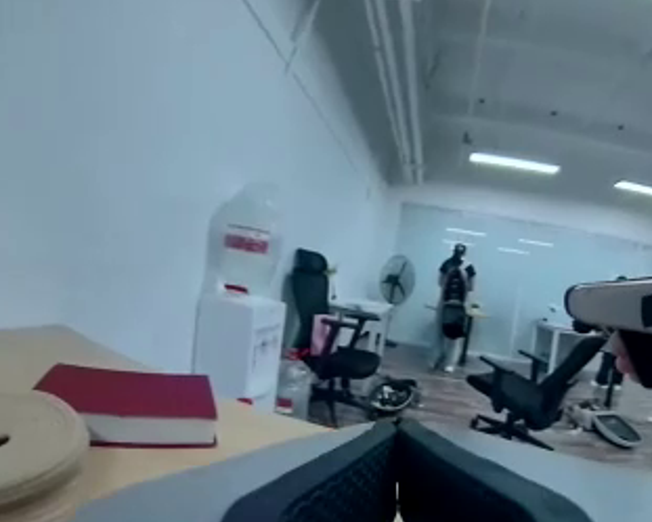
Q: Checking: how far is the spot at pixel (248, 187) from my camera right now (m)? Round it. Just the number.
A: 1.4
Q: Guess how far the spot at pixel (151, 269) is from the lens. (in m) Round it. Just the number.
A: 1.2
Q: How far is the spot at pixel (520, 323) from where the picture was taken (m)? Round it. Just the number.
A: 4.2
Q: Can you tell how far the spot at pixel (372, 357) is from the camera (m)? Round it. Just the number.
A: 2.3
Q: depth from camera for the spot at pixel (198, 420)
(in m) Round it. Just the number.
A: 0.4
